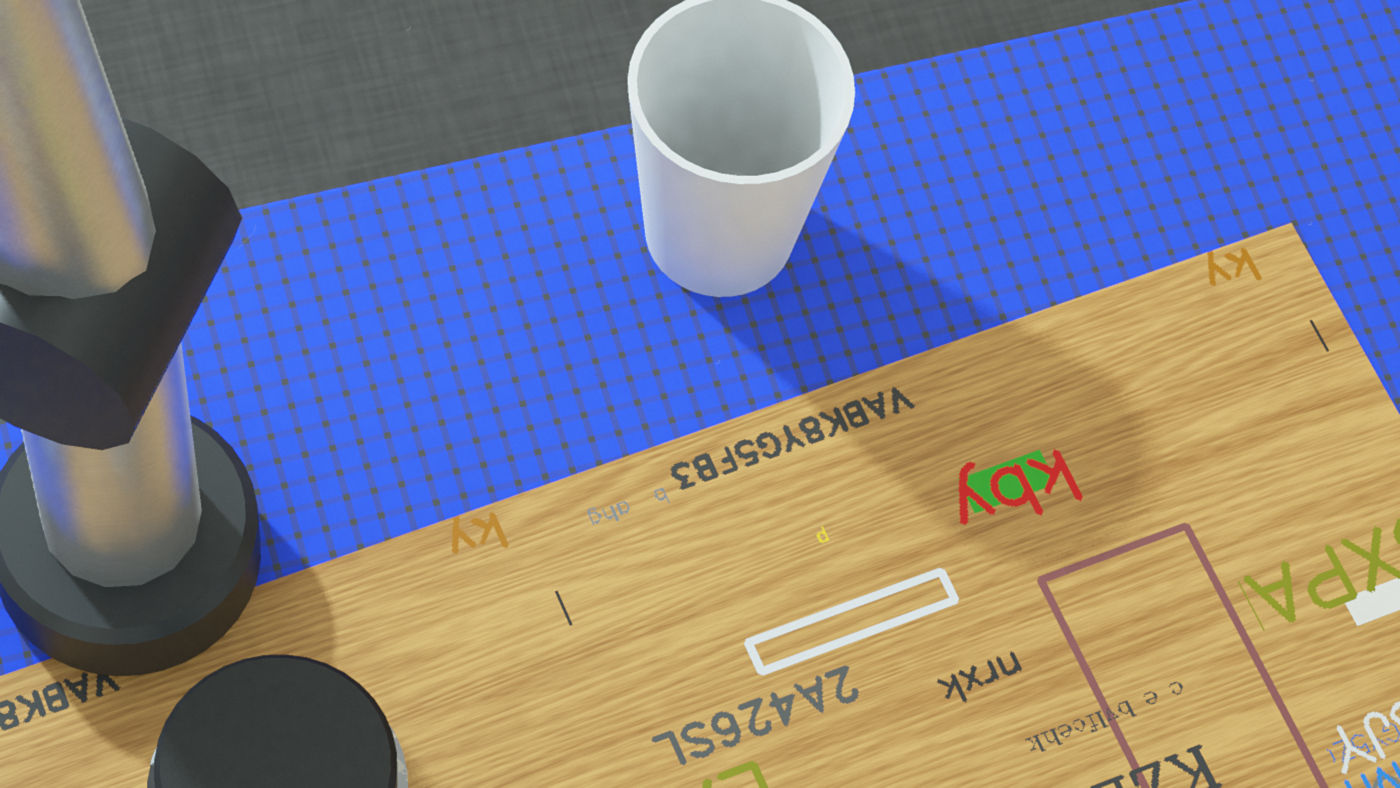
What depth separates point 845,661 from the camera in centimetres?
124.5

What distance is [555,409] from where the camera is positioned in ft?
4.208

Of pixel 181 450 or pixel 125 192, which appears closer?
pixel 125 192

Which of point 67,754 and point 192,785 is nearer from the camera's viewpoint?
point 192,785

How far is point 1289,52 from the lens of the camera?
1374 mm

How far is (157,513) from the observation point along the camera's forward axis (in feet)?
3.816

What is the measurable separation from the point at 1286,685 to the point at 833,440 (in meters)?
0.180

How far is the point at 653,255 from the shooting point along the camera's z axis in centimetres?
131.0

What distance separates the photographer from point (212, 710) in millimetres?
1098

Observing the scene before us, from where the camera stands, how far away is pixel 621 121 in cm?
211.9

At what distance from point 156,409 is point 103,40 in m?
1.052

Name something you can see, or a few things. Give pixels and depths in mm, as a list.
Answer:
- cup [737, 122]: 1305 mm

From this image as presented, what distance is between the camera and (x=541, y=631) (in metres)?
1.242

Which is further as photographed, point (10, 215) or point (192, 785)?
point (192, 785)

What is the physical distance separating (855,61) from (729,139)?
84.7 centimetres

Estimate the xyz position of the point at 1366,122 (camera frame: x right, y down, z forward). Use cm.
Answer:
(25.2, -10.2, 136.2)

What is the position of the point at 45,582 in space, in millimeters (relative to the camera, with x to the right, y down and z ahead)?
(-217, 63, 1199)

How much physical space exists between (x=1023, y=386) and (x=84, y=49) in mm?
447
